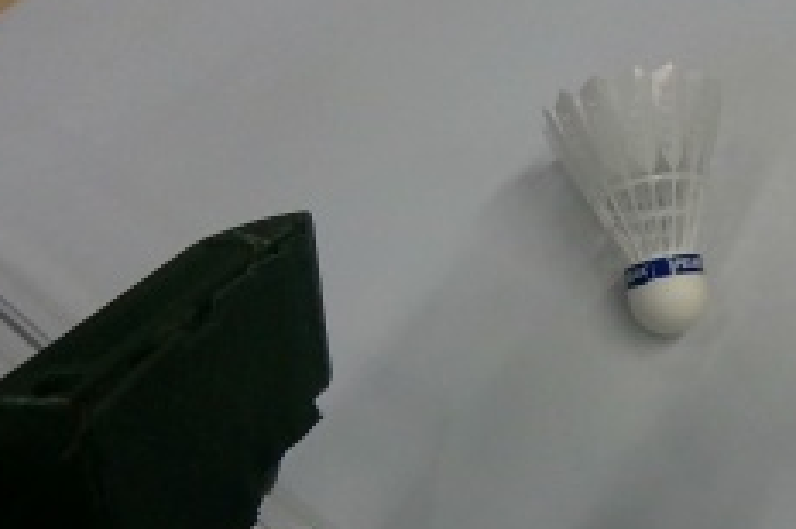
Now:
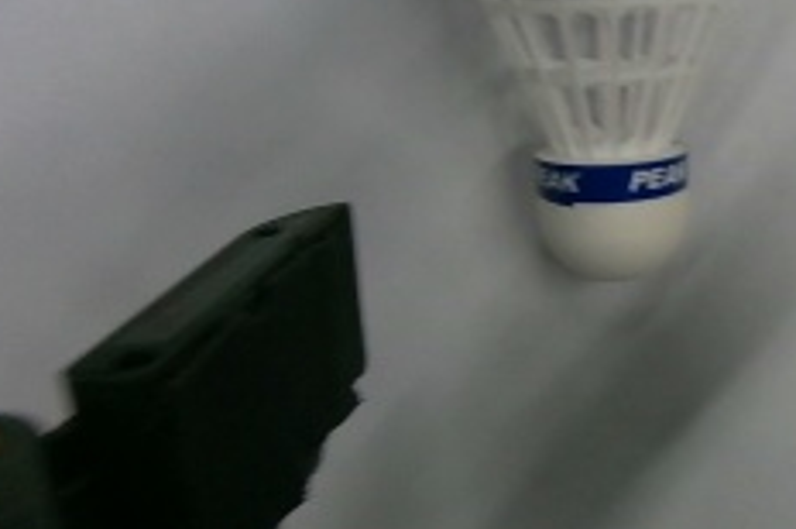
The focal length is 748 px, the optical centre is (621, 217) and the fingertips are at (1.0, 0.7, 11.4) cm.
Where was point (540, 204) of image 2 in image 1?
[629, 291]
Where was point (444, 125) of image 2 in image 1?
[571, 280]
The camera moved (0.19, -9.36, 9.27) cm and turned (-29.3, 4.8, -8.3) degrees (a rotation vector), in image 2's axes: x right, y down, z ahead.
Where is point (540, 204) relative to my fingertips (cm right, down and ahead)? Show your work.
In image 1: (629, 291)
Lens distortion: small
Corrected for the turn = (629, 291) rotated by (29.3, -4.8, 8.3) degrees = (581, -114)
Parallax in y = -114 - 204 = -318 px
Pixels from centre = -114 - 217 = -331 px
Depth = (focal length × move down - pixels from centre × move ahead) / parallax = (748 × (-9.36) - (-331) × 9.27) / (-318) = (-7001.28 - (-3068.37)) / (-318) = -3932.91 / (-318) = 12.4 cm
Right of the camera = (x - centre x) × depth / focal length = (540 - 621) × 12.4 / 748 = -1.3 cm
Down from the camera = (y - centre y) × depth / focal length = (204 - 217) × 12.4 / 748 = -0.2 cm
Offset = (right, down, depth) - fingertips = (-1.3, -0.2, 12.4) - (1.0, 0.7, 11.4) = (-2.3, -0.9, 1.0) cm
Is that point where the fingertips would close? maybe
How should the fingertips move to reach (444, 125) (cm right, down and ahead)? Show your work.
In image 1: (571, 280)
Lens distortion: small
Corrected for the turn = (571, 280) rotated by (29.3, -4.8, 8.3) degrees = (519, -138)
Parallax in y = -138 - 125 = -263 px
Pixels from centre = -138 - 217 = -355 px
Depth = (focal length × move down - pixels from centre × move ahead) / parallax = (748 × (-9.36) - (-355) × 9.27) / (-263) = (-7001.28 - (-3290.85)) / (-263) = -3710.43 / (-263) = 14.1 cm
Right of the camera = (x - centre x) × depth / focal length = (444 - 621) × 14.1 / 748 = -3.3 cm
Down from the camera = (y - centre y) × depth / focal length = (125 - 217) × 14.1 / 748 = -1.7 cm
Offset = (right, down, depth) - fingertips = (-3.3, -1.7, 14.1) - (1.0, 0.7, 11.4) = (-4.3, -2.4, 2.7) cm
Is that point where the fingertips would close? no
